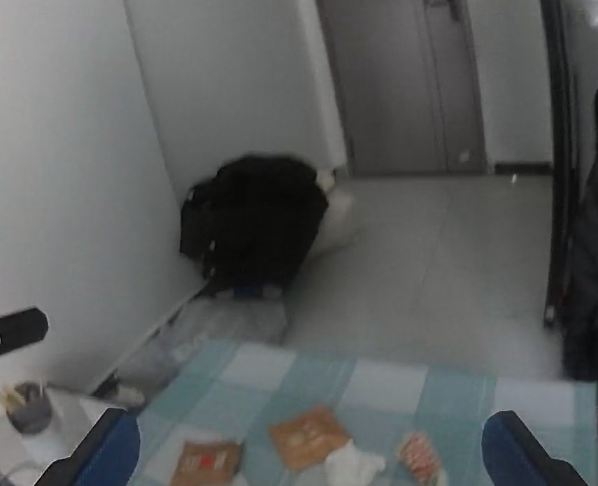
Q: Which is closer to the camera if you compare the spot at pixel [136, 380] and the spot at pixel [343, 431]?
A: That's the spot at pixel [343, 431].
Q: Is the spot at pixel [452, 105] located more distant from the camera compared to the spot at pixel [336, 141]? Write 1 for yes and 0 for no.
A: 0
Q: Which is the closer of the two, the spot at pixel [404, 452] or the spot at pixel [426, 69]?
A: The nearer one is the spot at pixel [404, 452].
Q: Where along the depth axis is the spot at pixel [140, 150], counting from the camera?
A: It's about 1.26 m away.
